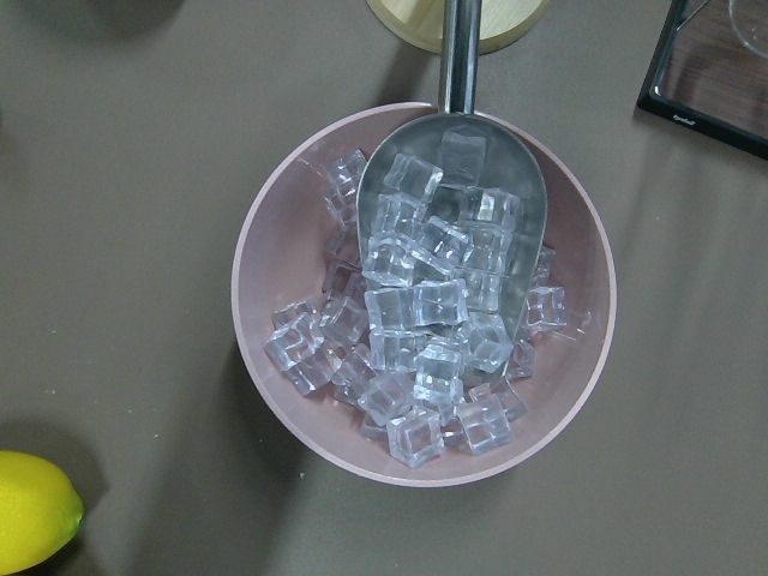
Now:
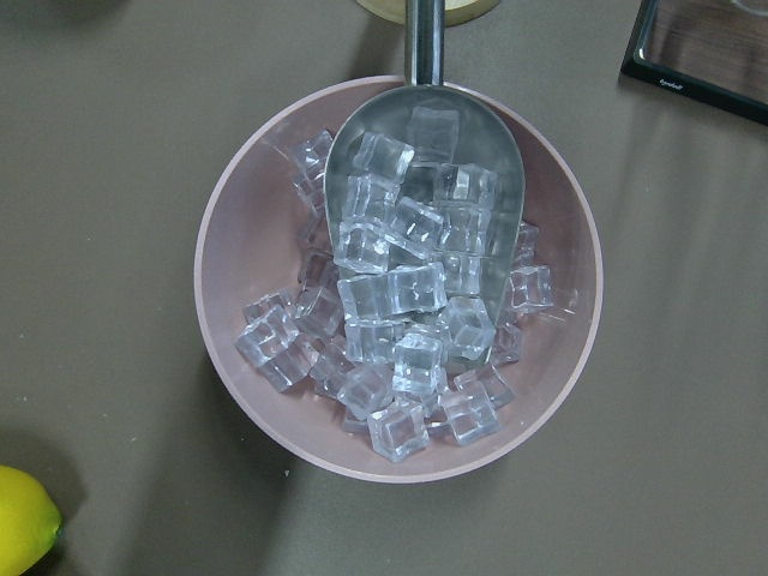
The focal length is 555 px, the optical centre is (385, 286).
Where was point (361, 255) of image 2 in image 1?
[390, 268]
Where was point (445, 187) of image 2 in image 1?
[470, 208]
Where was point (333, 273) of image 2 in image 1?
[359, 284]
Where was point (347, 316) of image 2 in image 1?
[372, 326]
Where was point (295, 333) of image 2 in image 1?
[321, 339]
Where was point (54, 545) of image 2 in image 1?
[76, 534]
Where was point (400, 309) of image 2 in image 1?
[423, 321]
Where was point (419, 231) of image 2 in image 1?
[445, 248]
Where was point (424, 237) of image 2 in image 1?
[448, 254]
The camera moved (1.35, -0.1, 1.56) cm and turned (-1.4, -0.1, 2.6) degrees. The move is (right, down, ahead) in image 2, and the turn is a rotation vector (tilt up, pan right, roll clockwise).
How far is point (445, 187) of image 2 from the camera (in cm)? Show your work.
In image 1: (470, 208)
Lens distortion: small
With the camera's turn undone = (470, 208) rotated by (1.4, 0.1, -2.6) degrees = (467, 190)
Shift in x = 467 - 445 = 22 px
Pixels from centre = 467 - 385 = 82 px
Depth = (focal length * move right - pixels from centre * move ahead) / shift = (555 * 1.35 - 82 * 1.56) / 22 = (749.25 - 127.92) / 22 = 621.33 / 22 = 28.2 cm
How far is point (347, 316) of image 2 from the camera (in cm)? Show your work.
In image 1: (372, 326)
Lens distortion: small
With the camera's turn undone = (372, 326) rotated by (1.4, 0.1, -2.6) degrees = (375, 313)
Shift in x = 375 - 347 = 28 px
Pixels from centre = 375 - 385 = -10 px
Depth = (focal length * move right - pixels from centre * move ahead) / shift = (555 * 1.35 - (-10) * 1.56) / 28 = (749.25 - (-15.6)) / 28 = 764.85 / 28 = 27.3 cm
